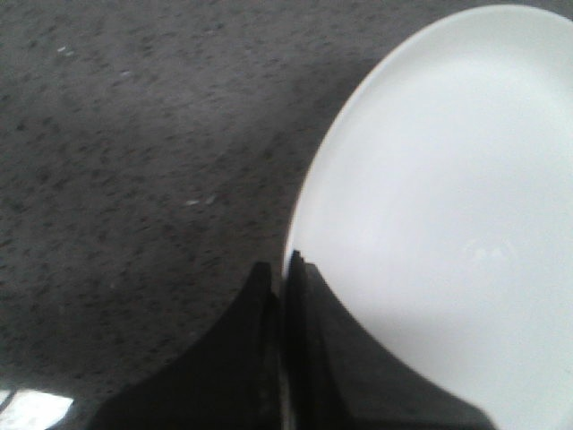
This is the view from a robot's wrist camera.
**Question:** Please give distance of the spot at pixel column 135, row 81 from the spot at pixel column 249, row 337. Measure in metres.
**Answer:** 0.149

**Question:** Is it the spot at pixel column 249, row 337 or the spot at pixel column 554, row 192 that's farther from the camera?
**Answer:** spot at pixel column 554, row 192

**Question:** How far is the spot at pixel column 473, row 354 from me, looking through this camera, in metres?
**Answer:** 0.178

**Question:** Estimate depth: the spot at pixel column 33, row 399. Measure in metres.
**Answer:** 0.158

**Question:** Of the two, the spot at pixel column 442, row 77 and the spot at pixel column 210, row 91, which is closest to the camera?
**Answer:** spot at pixel column 442, row 77

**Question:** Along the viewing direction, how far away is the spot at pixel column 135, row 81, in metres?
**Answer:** 0.194

